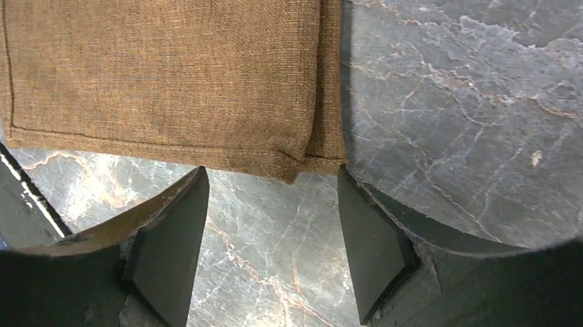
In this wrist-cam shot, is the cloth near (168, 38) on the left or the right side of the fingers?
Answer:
left
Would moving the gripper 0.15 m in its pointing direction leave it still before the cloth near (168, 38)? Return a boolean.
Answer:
false
